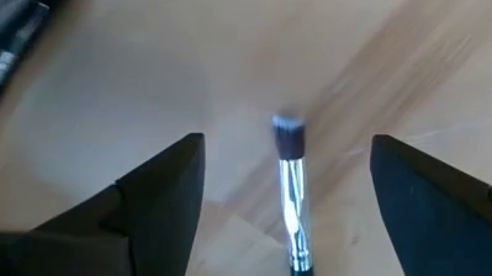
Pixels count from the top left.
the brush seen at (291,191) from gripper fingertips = 0.02 m
